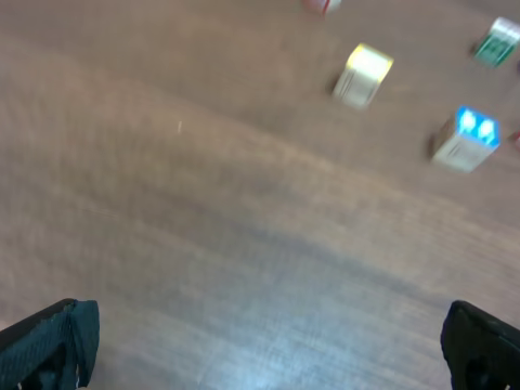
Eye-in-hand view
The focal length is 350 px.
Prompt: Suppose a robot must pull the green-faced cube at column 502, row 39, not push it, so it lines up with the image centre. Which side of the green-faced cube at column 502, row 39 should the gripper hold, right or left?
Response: left

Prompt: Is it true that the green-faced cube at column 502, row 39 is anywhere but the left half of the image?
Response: yes

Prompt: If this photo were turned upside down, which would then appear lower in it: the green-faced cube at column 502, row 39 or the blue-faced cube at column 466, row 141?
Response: the green-faced cube

